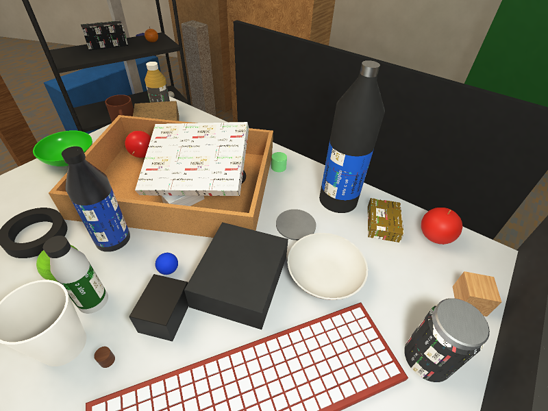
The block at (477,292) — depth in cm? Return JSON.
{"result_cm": 55.2}
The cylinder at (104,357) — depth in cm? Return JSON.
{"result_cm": 48.0}
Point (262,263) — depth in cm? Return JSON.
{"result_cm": 56.7}
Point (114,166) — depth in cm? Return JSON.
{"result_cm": 82.0}
